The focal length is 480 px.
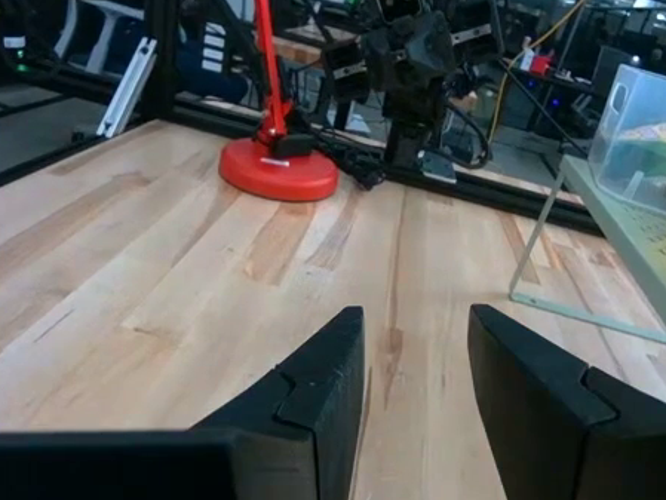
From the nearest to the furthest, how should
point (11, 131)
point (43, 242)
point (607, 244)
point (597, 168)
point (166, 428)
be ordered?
point (166, 428)
point (597, 168)
point (43, 242)
point (11, 131)
point (607, 244)

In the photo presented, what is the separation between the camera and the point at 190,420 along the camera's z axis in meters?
0.290

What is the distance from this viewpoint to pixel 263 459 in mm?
41

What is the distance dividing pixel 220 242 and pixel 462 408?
262 millimetres

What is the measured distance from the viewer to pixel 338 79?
53.4 cm

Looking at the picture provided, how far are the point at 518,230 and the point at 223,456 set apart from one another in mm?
659

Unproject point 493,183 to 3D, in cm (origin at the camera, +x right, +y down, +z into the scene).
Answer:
(25.2, -10.5, 73.4)

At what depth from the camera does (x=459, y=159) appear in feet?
2.557

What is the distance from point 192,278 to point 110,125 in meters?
0.336

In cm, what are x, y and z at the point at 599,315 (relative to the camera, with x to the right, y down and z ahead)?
(28.2, 6.9, 48.2)

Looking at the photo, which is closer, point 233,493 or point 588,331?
point 233,493

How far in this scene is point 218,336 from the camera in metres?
0.355

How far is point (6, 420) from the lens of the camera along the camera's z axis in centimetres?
27.3

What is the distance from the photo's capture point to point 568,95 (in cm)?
359.9

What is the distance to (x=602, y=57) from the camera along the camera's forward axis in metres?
3.670

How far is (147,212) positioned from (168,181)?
3.06 inches

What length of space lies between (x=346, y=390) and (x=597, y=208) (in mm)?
305

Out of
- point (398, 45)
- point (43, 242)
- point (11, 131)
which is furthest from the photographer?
point (11, 131)

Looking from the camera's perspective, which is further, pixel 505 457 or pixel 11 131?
pixel 11 131

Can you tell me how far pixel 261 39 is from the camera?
609 millimetres

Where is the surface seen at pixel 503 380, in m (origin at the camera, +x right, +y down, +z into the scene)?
(0.031, 0.023, 0.084)

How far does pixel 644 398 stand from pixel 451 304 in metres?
0.394

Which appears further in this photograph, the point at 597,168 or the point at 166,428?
the point at 597,168
